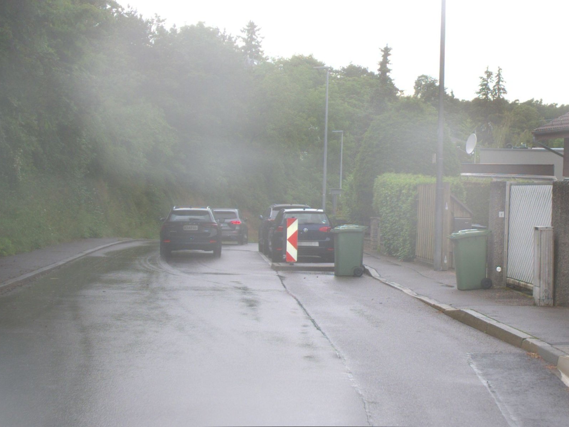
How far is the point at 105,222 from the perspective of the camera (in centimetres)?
5020

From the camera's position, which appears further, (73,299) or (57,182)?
(57,182)

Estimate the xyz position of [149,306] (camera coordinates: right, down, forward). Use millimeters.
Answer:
(-1986, 1353, 17934)

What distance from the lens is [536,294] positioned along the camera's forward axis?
20.0 meters

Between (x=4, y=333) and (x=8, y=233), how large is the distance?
1733cm

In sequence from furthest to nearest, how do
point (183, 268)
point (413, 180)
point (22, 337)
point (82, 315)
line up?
point (413, 180)
point (183, 268)
point (82, 315)
point (22, 337)

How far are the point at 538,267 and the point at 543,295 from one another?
266 cm

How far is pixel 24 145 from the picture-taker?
112 ft

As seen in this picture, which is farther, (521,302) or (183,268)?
(183,268)

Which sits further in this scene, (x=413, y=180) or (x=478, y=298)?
(x=413, y=180)

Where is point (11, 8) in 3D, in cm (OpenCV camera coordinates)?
(-536, -401, 2397)

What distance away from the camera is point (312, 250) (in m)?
28.0

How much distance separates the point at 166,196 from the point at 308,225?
49994 mm

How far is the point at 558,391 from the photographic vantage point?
9.95m

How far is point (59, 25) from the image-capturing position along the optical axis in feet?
77.5

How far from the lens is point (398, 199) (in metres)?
32.3

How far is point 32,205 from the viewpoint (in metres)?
36.7

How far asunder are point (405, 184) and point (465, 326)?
1622 cm

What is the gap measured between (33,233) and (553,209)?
1771cm

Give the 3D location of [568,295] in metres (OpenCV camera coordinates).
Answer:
(4.09, 1.18, 17.49)

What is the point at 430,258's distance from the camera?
29011 millimetres

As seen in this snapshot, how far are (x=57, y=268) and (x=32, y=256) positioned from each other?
11.4 feet

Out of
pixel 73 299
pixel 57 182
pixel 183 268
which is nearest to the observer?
pixel 73 299
